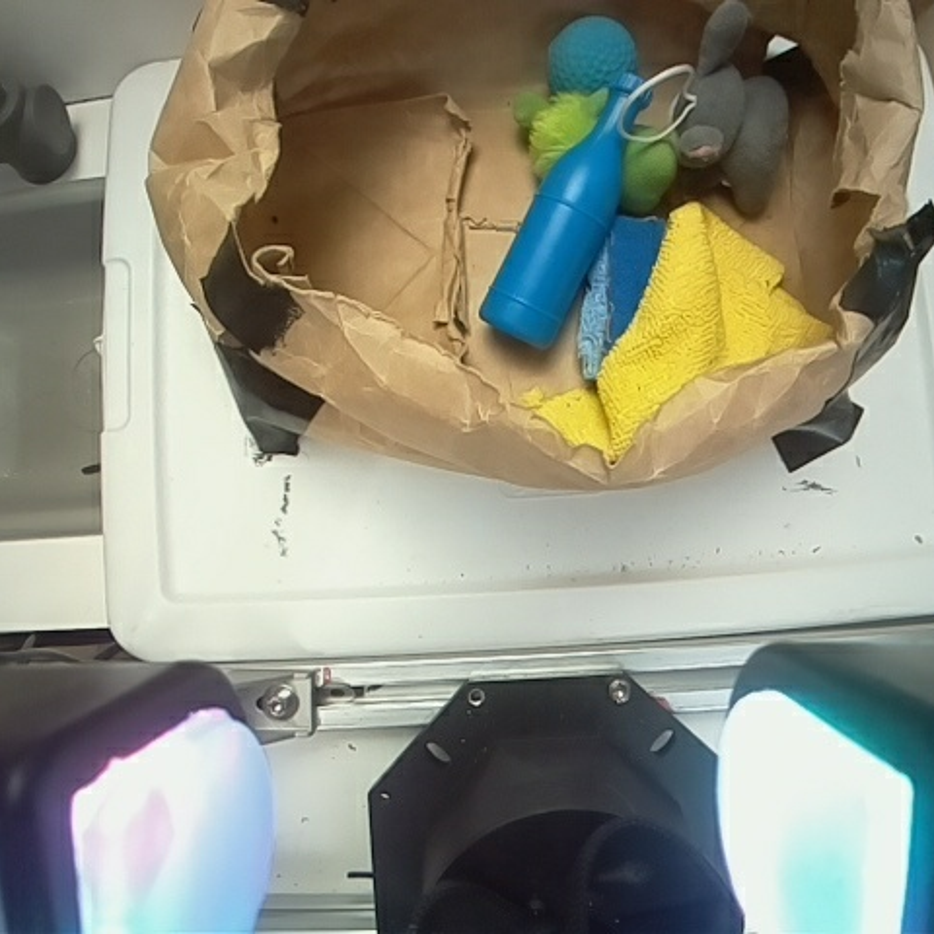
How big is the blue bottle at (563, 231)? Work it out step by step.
Physical size: about 11.0 cm
Edge pixels: (512, 335), (639, 81)
Size in the image = sqrt((639 - 512)^2 + (335 - 81)^2) = 284 px
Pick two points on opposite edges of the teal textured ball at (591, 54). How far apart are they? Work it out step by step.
Physical size: about 3.7 cm
Edge pixels: (549, 54), (635, 54)
Size in the image = 635 - 549 = 86 px
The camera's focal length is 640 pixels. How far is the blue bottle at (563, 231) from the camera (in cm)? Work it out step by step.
Depth = focal length * physical size / size in the image = 640 * 11.0 / 284 = 24.8 cm
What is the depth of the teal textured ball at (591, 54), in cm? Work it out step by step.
Depth = focal length * physical size / size in the image = 640 * 3.7 / 86 = 27.5 cm
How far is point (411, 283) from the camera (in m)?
0.29
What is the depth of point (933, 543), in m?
0.28
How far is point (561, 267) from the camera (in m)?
0.25
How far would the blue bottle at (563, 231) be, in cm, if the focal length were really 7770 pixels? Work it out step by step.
Depth = focal length * physical size / size in the image = 7770 * 11.0 / 284 = 301.0 cm
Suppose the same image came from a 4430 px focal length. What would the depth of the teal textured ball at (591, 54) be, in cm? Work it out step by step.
Depth = focal length * physical size / size in the image = 4430 * 3.7 / 86 = 190.6 cm
